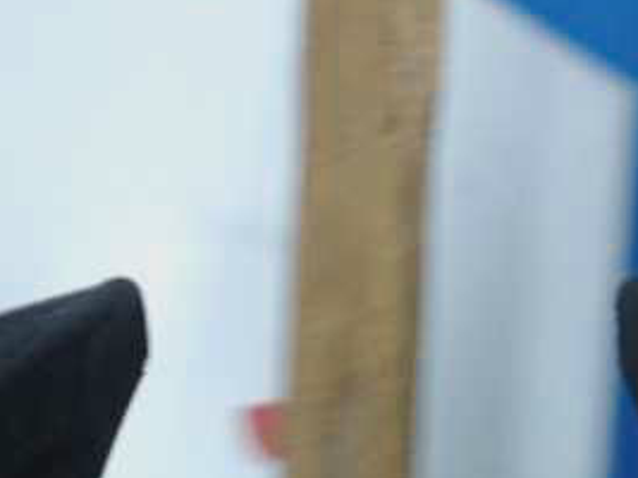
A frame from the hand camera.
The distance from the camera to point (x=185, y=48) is 41 centimeters.
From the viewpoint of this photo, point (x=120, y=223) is 38 centimeters away.
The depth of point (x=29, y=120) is 38 centimeters.
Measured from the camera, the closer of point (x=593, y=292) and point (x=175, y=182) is point (x=175, y=182).
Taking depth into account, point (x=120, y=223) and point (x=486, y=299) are 11 centimeters apart.
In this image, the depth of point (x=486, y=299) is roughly 43 centimeters.
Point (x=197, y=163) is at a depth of 40 centimeters.
